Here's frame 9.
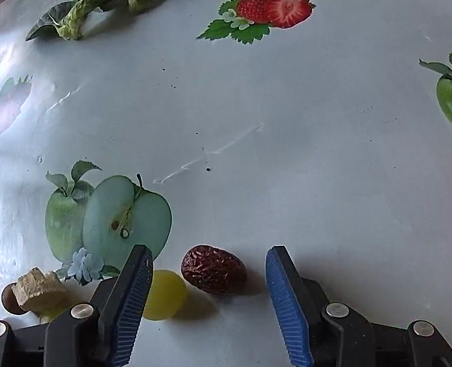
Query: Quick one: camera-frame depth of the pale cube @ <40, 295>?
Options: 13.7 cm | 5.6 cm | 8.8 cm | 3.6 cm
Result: 13.7 cm
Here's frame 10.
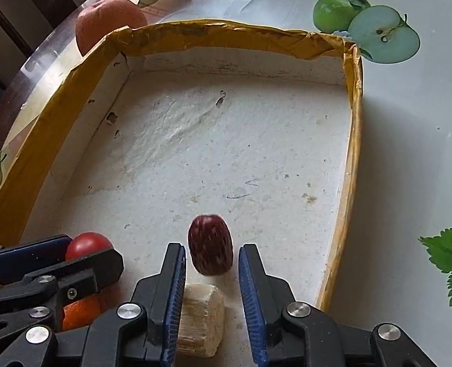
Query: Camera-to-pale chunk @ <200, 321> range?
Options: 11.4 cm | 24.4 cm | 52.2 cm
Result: 11.4 cm
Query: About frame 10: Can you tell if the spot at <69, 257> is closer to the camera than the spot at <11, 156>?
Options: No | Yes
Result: Yes
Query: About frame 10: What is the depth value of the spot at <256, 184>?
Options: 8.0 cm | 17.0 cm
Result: 17.0 cm
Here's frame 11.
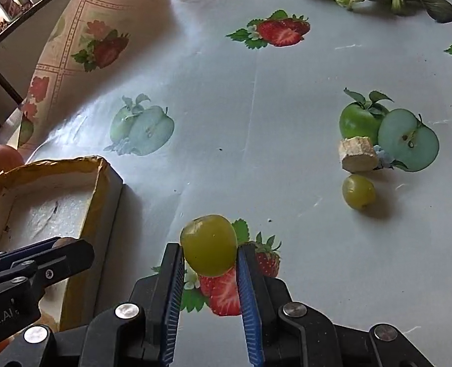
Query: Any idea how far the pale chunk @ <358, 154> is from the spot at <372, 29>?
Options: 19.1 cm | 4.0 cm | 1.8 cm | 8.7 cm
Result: 19.1 cm
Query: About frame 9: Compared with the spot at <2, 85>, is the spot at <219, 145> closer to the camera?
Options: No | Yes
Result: Yes
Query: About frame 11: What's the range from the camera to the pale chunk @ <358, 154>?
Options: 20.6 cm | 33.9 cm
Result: 20.6 cm
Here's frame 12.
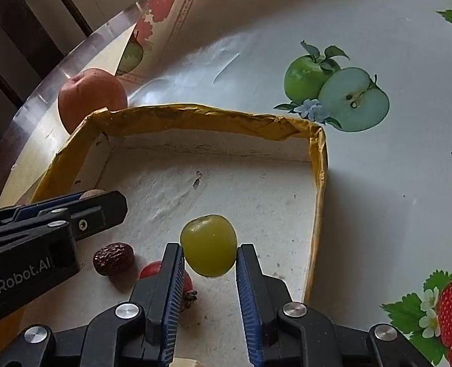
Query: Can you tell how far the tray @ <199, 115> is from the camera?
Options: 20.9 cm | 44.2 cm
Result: 20.9 cm
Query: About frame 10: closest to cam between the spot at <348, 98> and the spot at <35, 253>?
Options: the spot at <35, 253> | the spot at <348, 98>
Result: the spot at <35, 253>
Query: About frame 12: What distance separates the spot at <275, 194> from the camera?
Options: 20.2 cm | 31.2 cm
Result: 20.2 cm
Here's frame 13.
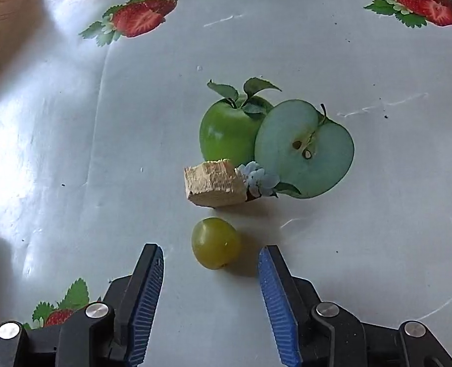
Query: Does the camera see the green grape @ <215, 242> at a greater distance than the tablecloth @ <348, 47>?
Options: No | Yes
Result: No
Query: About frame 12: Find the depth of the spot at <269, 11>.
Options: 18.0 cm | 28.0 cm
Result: 28.0 cm
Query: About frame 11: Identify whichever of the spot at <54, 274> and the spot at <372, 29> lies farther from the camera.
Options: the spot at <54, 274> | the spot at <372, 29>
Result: the spot at <372, 29>
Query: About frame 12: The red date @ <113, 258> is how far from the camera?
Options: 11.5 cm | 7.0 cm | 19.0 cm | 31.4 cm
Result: 19.0 cm
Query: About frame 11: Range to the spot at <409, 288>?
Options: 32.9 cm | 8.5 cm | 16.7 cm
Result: 16.7 cm
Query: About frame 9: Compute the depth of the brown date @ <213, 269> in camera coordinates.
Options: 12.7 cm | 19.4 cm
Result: 12.7 cm
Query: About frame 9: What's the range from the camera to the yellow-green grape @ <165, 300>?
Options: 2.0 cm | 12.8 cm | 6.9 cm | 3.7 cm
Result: 12.8 cm
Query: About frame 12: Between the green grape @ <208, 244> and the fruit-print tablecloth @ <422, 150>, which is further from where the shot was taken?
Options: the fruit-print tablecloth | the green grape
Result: the fruit-print tablecloth
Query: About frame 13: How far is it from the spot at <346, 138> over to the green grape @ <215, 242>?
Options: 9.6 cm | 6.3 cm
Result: 9.6 cm
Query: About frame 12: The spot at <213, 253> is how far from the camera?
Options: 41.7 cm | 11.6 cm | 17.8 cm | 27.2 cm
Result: 11.6 cm
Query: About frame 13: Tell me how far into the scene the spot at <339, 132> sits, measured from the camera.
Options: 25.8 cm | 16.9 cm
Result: 16.9 cm
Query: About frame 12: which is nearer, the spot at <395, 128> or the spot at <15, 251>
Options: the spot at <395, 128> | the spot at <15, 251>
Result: the spot at <15, 251>
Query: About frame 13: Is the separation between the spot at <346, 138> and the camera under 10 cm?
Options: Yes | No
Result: No
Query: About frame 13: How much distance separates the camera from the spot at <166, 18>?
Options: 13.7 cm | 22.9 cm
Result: 22.9 cm
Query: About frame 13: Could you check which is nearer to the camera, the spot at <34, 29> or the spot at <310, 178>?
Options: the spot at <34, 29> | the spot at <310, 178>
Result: the spot at <310, 178>
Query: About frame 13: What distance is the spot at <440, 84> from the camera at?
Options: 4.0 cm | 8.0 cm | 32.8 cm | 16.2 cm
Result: 16.2 cm
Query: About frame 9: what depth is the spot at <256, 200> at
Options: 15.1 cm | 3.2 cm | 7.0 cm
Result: 15.1 cm
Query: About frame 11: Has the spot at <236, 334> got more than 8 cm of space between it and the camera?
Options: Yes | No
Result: Yes
